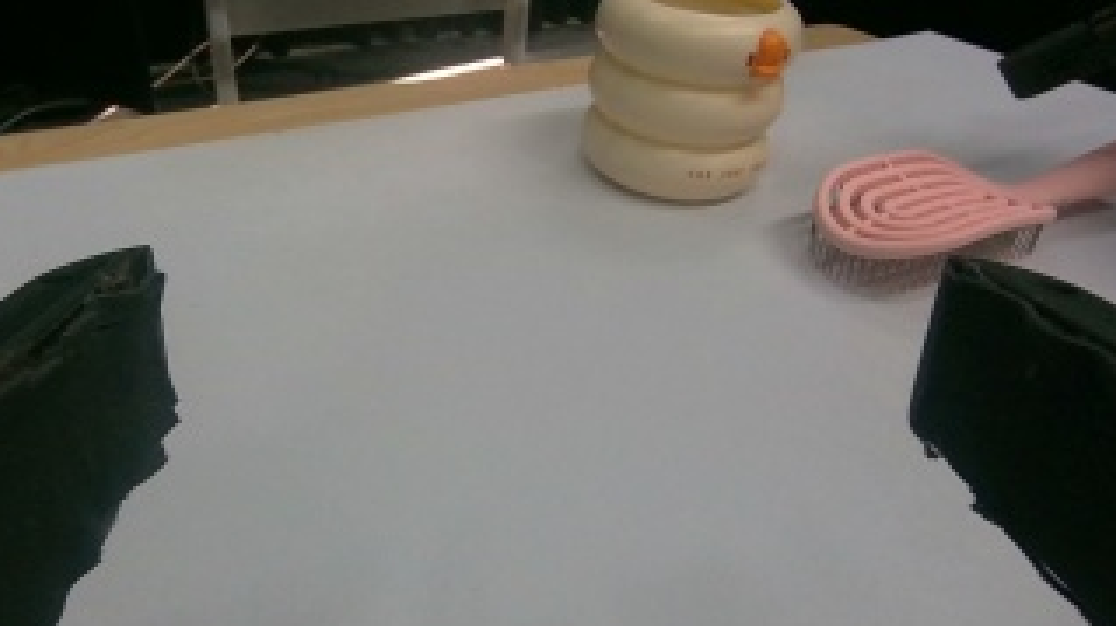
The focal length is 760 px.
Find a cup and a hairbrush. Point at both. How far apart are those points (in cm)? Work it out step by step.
Cup: at (697, 33), depth ≈ 35.3 cm
Hairbrush: at (907, 211), depth ≈ 34.7 cm
Gap in the image plane ≈ 12.6 cm
Depth gap = 35.3 − 34.7 = 0.6 cm
Total distance = √(gap in the image plane² + depth gap²) = √(12.6² + 0.6²) = 12.6 cm
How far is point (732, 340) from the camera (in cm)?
31.3
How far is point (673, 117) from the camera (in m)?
0.373
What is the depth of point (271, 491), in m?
0.239
